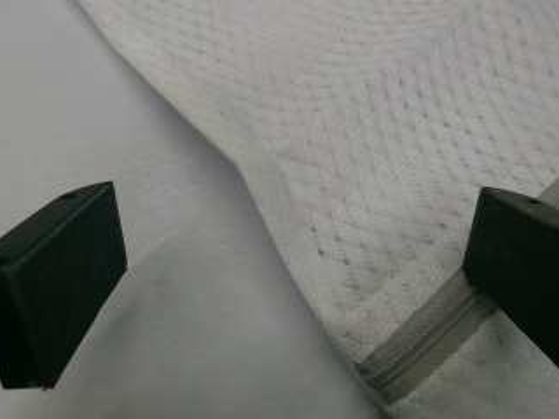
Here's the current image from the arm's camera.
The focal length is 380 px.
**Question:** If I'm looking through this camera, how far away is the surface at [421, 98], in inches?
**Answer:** 5.3 in.

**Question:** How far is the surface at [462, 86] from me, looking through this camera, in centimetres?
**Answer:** 13.7 cm.

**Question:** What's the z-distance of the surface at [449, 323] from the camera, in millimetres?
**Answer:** 105 mm.

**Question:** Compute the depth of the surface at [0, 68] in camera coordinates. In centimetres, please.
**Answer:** 13.8 cm.

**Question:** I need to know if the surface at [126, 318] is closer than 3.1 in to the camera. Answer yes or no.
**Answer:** No.

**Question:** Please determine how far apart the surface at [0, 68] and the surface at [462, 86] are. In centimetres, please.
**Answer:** 17.0 cm.

